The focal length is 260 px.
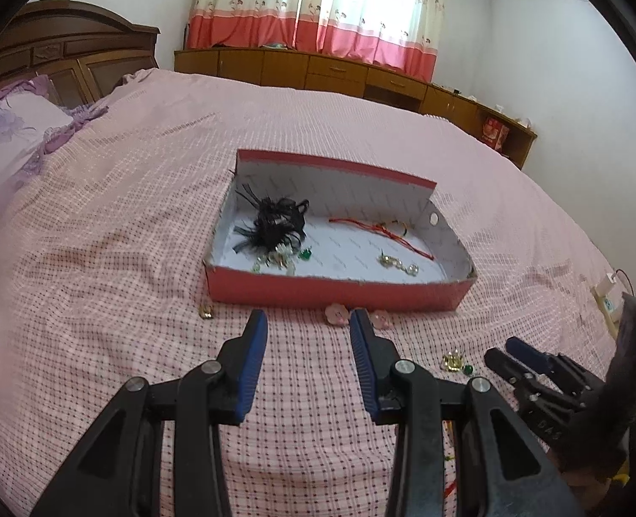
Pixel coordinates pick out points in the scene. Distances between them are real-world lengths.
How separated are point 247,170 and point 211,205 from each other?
0.226ft

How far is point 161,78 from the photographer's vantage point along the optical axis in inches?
30.72

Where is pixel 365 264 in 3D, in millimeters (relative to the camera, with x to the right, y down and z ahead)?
(55, 7, 299)

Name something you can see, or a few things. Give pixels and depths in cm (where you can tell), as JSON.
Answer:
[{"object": "little green stone", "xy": [306, 254], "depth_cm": 28.7}, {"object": "pink checked bedspread", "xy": [120, 238], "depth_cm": 23.1}, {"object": "red cord bracelet", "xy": [379, 230]}, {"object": "red box", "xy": [336, 291], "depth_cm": 21.7}, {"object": "gold-and-pearl earring", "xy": [397, 265], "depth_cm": 30.6}]

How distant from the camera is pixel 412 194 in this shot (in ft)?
1.12

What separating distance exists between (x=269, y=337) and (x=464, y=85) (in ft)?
10.88

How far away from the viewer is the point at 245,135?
1.699 feet

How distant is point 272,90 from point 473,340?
3.864ft

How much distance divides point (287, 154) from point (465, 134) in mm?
1358

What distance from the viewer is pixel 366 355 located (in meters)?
0.09

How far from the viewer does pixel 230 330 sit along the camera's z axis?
0.20 meters

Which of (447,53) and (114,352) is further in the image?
(447,53)

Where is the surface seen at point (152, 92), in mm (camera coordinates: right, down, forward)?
(-582, -593, 643)

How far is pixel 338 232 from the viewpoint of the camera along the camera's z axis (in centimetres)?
33.7

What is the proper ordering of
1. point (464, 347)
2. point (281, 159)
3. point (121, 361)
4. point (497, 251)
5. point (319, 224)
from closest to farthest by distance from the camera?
point (121, 361)
point (464, 347)
point (281, 159)
point (319, 224)
point (497, 251)

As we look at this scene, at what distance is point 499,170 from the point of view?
0.79 metres

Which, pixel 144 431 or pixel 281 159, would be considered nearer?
pixel 144 431

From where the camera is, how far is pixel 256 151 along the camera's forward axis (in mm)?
287
